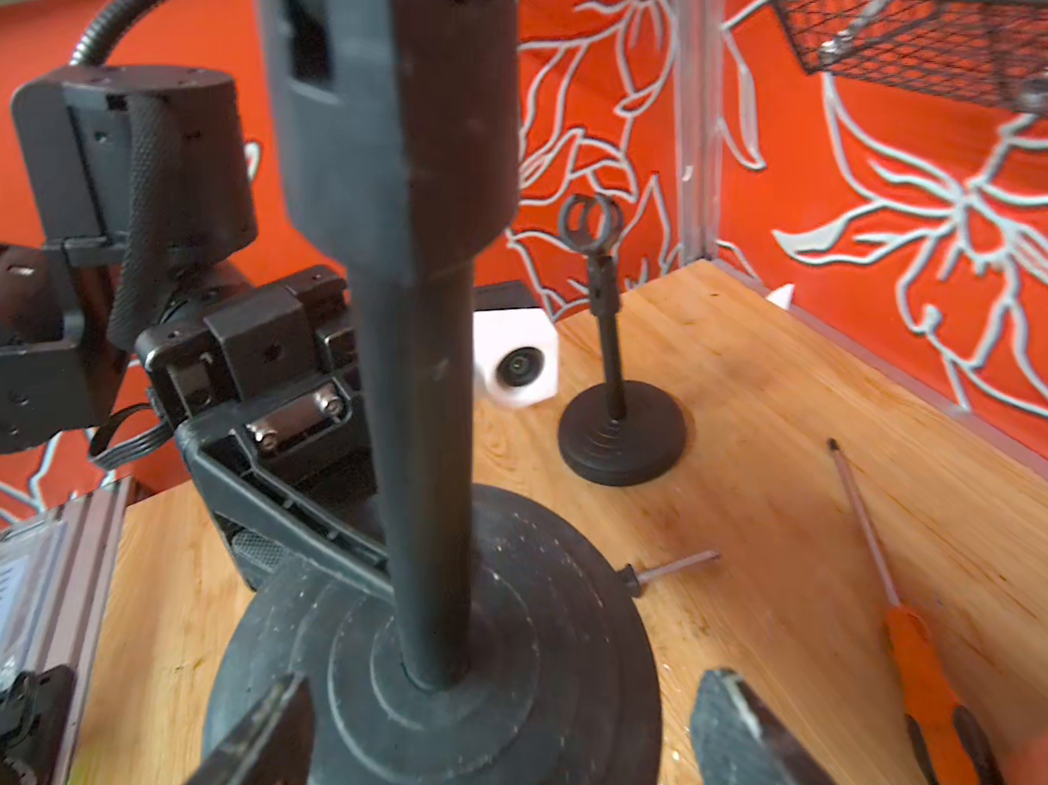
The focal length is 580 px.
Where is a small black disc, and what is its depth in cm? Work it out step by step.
Pixel: (620, 454)
Endpoints: (559, 442), (685, 424)
Span in pixels = √((685 − 559)² + (442 − 424)²) = 127 px
Actual span ≈ 11.2 cm
Depth = focal length × actual span / span in pixels = 580 × 11.2 / 127 = 51.1 cm
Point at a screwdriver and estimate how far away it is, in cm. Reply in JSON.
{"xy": [947, 737], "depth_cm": 29.1}
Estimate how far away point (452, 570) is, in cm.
11.1
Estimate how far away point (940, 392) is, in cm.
51.3
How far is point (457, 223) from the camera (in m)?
0.06
